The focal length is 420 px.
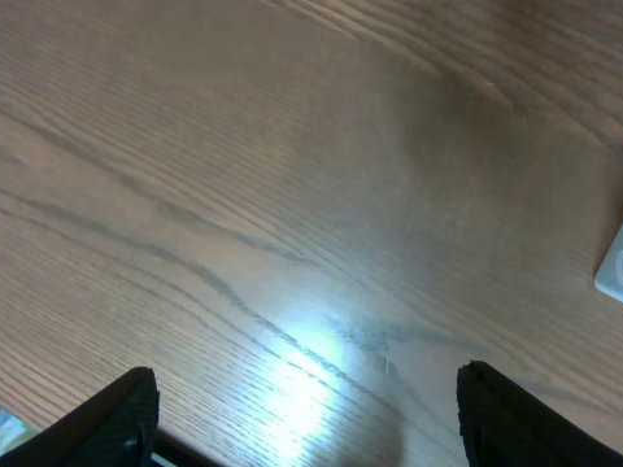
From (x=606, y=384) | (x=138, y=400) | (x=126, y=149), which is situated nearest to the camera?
(x=138, y=400)

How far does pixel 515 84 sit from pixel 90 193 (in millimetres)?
376

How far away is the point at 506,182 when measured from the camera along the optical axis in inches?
12.80

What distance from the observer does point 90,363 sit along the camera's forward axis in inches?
15.44

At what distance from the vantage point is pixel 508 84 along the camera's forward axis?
12.73 inches

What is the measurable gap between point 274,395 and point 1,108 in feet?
1.21

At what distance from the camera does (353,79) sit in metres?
0.34

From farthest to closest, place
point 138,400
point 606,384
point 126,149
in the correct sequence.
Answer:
1. point 126,149
2. point 606,384
3. point 138,400

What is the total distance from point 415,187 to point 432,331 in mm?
117

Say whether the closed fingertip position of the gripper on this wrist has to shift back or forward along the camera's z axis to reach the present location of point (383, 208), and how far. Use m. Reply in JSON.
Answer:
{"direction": "forward", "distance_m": 0.247}

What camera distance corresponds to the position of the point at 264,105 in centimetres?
35.9

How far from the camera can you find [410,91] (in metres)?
0.34

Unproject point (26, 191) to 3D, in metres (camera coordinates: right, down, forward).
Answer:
(-0.267, -0.040, 0.400)

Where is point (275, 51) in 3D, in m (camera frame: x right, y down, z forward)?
(-0.030, -0.154, 0.356)

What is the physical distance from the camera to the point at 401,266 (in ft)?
1.12

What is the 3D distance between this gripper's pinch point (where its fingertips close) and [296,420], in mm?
293

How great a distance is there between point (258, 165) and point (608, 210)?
0.911 feet

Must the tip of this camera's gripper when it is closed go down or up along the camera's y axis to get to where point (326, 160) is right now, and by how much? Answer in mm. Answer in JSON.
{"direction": "up", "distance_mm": 95}

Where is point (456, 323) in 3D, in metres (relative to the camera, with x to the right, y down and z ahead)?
(0.116, 0.072, 0.334)

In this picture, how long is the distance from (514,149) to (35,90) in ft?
1.40

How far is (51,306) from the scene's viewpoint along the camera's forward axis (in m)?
0.40

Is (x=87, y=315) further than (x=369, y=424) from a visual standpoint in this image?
Yes

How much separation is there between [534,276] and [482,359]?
77mm

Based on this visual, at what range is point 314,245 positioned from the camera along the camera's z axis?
0.35 metres

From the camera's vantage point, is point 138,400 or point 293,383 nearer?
point 138,400

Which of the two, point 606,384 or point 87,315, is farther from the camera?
point 87,315

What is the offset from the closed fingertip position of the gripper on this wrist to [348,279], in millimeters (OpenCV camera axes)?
(29, 4, 253)
